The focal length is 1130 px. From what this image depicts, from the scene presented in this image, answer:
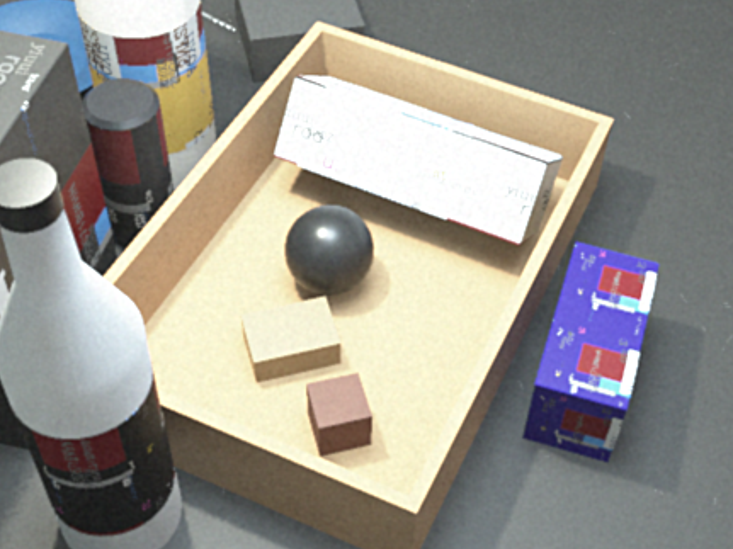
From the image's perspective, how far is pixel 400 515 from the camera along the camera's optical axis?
26.16 inches

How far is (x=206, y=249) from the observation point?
34.49 inches

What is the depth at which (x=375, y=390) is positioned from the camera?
0.80m

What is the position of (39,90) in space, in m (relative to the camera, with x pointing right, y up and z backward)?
(-0.190, 0.107, -0.668)

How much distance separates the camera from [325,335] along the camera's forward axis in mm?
793

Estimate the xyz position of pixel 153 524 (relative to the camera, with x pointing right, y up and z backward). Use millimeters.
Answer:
(-129, -152, -694)

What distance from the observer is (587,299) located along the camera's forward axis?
76.8cm

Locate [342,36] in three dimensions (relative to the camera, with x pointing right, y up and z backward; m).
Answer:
(-0.019, 0.197, -0.933)

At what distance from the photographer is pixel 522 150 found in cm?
83.3

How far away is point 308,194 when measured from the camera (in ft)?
3.00

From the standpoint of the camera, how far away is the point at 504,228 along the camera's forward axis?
0.83 metres

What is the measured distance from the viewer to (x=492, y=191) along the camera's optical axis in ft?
2.71
